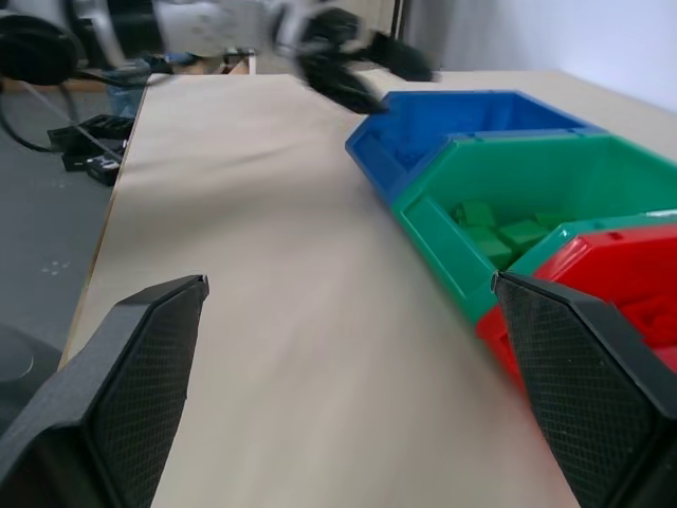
**Checking: how far is point column 146, row 134 from point column 175, row 292? Report lengths in centimeters. Digits only.**
43.8

**Point column 146, row 134 or point column 183, row 227: which one is farther away from the camera?**
point column 146, row 134

**how much further back is point column 53, row 53 compared to point column 498, row 276
Report lengths in centimeters. Digits only.**
18.7

**What's the depth of point column 175, row 292 in this frame? Report lengths in centimeters. Digits only.**
8.5

**distance camera point column 398, row 61
Report lengths in centimeters. Digits only.**
36.2

**does point column 142, row 140 sit further than 30 centimeters away from the lens
Yes or no?**
yes

